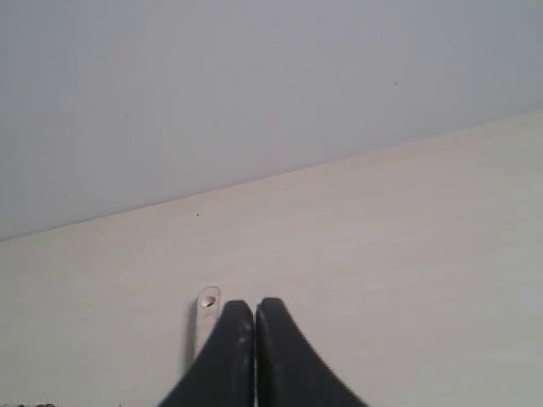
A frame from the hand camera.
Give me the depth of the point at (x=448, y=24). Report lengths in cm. I'd say 58.5 cm.
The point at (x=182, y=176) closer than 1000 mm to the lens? yep
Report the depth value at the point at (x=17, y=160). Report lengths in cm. Roughly 68.2 cm from the viewpoint.
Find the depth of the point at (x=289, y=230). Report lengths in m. 0.557 m from the camera.
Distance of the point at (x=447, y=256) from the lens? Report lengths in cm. Looks like 45.8 cm.
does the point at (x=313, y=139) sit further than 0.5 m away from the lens yep
